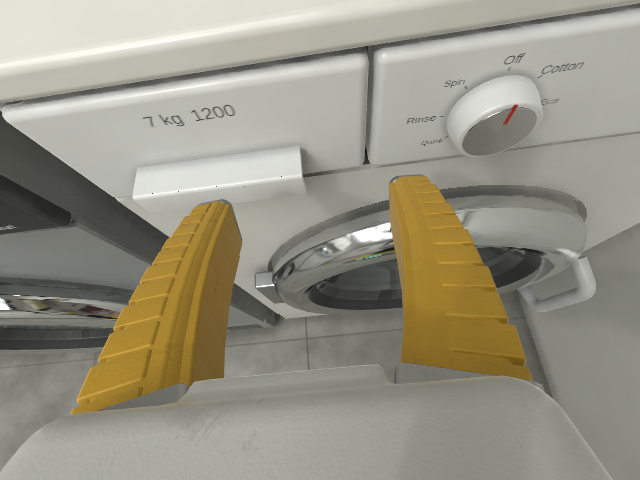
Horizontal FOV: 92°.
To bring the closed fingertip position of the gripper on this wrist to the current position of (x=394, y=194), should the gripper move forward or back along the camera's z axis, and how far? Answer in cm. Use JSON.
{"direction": "back", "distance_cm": 2.5}

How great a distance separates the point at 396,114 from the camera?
0.198 meters

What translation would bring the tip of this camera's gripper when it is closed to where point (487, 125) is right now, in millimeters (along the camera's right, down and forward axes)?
(104, -54, 16)

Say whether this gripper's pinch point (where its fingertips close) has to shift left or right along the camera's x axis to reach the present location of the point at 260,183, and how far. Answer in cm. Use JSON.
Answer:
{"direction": "left", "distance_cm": 3.6}

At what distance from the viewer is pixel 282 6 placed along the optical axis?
145mm

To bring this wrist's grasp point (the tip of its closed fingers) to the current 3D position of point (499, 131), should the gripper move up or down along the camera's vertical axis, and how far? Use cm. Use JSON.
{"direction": "up", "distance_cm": 5.2}

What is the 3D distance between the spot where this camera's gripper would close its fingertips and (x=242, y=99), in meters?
0.078

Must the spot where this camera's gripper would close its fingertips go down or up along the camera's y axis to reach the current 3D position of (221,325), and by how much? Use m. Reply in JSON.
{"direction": "down", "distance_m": 0.045}

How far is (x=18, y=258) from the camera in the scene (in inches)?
12.38

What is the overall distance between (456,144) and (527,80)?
4.8 centimetres

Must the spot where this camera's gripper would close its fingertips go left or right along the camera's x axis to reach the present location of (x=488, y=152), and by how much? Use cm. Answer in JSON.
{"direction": "right", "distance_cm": 11.8}

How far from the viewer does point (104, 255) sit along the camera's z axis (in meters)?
0.325

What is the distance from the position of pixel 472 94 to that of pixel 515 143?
0.048 metres

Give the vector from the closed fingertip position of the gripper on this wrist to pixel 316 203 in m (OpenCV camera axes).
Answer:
(0.001, -0.022, 0.134)

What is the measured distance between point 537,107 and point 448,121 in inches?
1.87

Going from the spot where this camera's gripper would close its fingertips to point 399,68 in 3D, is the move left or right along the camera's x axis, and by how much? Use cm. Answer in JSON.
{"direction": "right", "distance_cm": 4.7}

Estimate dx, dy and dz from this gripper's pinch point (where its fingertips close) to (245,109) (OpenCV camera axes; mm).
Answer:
(-40, -64, 16)

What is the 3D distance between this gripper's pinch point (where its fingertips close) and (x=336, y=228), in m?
0.167

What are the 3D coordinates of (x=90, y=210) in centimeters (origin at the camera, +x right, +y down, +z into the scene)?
(-20.7, -2.7, 27.9)

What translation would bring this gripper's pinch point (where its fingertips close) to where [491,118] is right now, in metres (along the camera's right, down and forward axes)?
(0.103, -0.056, 0.011)
